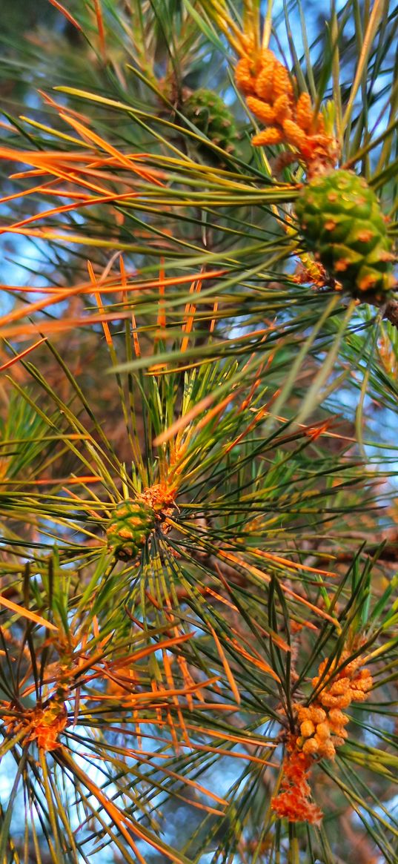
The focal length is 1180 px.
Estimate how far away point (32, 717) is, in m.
0.362
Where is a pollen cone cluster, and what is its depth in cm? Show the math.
Position in the image: (318, 735)
Edge pixels: (282, 818), (347, 653)
Span in pixels = sqrt((347 - 282)^2 + (818 - 653)^2) = 177 px
Physical span: about 5.6 cm
Depth = focal length * physical span / span in pixels = 1180 * 5.6 / 177 = 37.3 cm
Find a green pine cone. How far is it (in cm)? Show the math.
Position in the image: (347, 233)
Edge pixels: (319, 176), (380, 299)
Span in pixels = sqrt((380 - 319)^2 + (299 - 176)^2) = 137 px
Physical span: about 3.6 cm
Depth = focal length * physical span / span in pixels = 1180 * 3.6 / 137 = 31.0 cm
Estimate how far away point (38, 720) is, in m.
0.362
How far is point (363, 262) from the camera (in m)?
0.310
